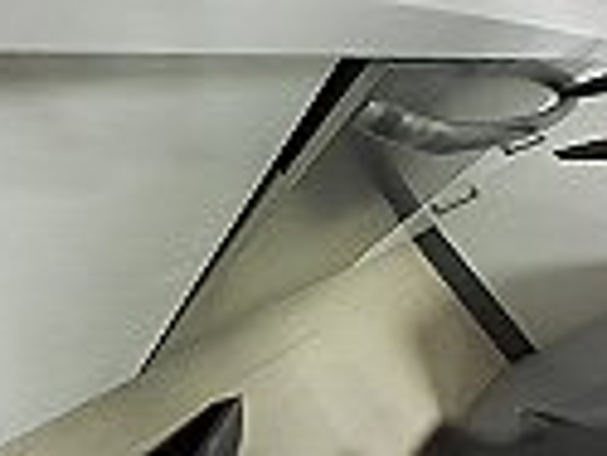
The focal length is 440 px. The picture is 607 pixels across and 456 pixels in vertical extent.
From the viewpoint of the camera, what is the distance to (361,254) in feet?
3.768

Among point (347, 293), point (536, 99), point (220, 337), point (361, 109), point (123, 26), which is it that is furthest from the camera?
point (347, 293)

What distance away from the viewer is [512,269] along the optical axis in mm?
1407

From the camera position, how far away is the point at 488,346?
4.933ft

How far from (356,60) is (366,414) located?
1.025m

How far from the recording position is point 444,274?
5.226 ft

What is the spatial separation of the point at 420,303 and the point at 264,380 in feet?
2.156

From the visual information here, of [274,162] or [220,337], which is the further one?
[220,337]

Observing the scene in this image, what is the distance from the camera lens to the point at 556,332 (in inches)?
53.61

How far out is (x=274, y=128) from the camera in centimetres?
33.6

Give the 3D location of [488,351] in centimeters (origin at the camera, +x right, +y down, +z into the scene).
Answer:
(62.3, 41.9, 149.0)

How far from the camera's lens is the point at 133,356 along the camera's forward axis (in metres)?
0.669

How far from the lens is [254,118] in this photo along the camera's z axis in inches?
12.32

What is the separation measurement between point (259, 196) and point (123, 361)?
409 millimetres

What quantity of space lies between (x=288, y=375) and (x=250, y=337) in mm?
134

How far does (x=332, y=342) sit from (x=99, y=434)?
0.606m

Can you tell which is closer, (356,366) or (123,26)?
(123,26)

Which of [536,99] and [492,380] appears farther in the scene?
[492,380]

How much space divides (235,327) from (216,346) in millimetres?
72

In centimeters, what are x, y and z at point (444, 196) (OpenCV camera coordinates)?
(35.3, -7.9, 110.7)

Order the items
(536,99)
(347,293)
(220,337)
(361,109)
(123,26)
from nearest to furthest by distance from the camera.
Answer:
1. (123,26)
2. (361,109)
3. (536,99)
4. (220,337)
5. (347,293)

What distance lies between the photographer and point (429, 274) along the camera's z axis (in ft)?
5.225

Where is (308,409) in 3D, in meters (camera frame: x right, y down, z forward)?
(0.012, 0.437, 1.055)
